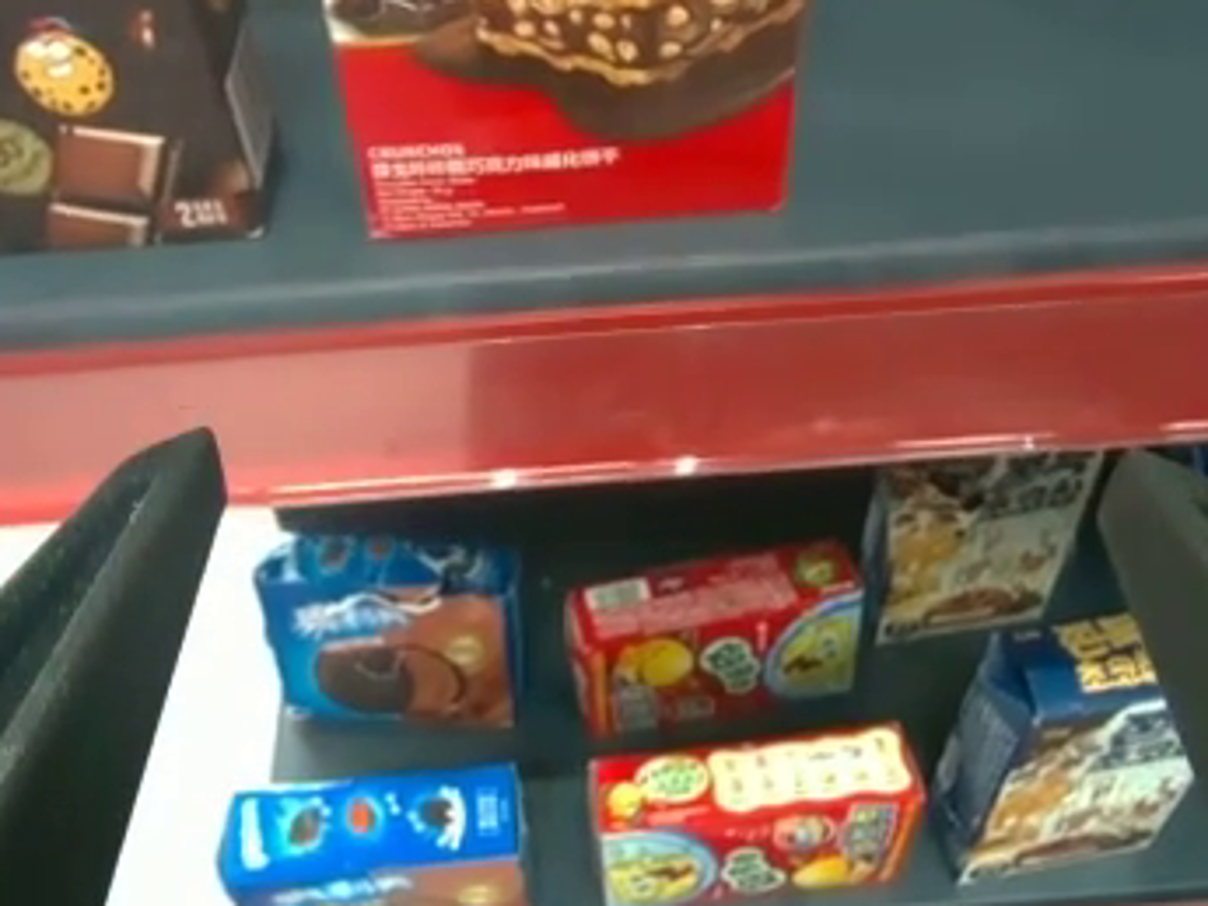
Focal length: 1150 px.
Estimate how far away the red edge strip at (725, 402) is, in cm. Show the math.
Physical span ≈ 3.5 cm
Edges: (718, 303), (730, 467)
Span in pixels = √((730 - 718)² + (467 - 303)²) = 164 px
Depth = focal length · physical span / span in pixels = 1150 · 3.5 / 164 = 24.5 cm
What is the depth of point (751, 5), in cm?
20.3
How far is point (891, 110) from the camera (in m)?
0.250
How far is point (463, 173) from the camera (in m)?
0.224
